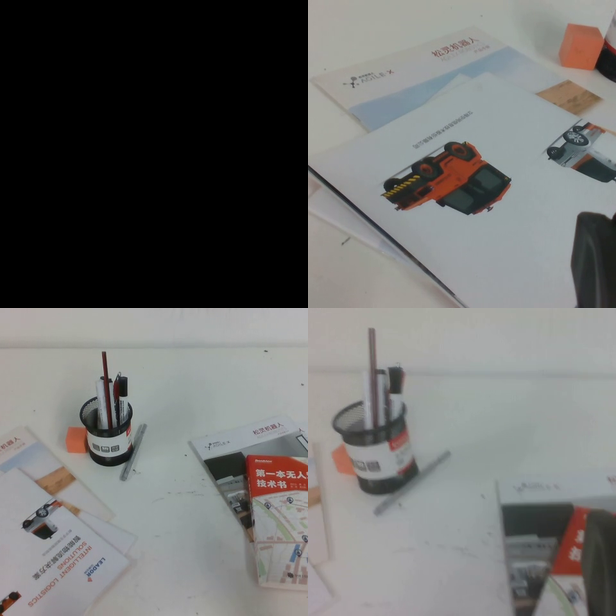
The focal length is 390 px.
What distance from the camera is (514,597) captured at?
0.349m

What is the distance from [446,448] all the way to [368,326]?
15.45 inches

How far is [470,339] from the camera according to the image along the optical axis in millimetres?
773

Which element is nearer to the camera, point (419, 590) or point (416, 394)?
point (419, 590)

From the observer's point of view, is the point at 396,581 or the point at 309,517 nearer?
the point at 396,581

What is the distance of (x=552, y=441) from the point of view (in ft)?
1.845

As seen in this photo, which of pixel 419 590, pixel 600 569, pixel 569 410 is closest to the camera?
pixel 600 569

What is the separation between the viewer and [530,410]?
0.652m

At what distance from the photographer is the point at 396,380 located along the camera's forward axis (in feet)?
1.562

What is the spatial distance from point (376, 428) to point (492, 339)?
15.42 inches

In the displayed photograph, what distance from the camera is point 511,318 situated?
2.373ft

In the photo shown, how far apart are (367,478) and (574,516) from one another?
0.261 metres

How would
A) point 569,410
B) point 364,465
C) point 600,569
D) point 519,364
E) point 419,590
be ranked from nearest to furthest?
point 600,569
point 419,590
point 364,465
point 569,410
point 519,364

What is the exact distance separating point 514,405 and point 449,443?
5.91 inches

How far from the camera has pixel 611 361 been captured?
708mm

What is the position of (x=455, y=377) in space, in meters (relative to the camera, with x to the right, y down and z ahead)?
(-0.013, -0.179, 0.822)

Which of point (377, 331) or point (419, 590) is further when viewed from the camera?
point (377, 331)

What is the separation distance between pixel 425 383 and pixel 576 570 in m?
0.566

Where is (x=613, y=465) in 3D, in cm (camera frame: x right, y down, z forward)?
(19.2, 0.5, 49.6)

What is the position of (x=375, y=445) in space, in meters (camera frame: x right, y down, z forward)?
(-0.105, -0.021, 0.471)

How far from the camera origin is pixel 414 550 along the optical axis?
0.421m

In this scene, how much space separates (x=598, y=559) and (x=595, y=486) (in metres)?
0.401

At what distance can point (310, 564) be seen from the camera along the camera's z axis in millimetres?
422
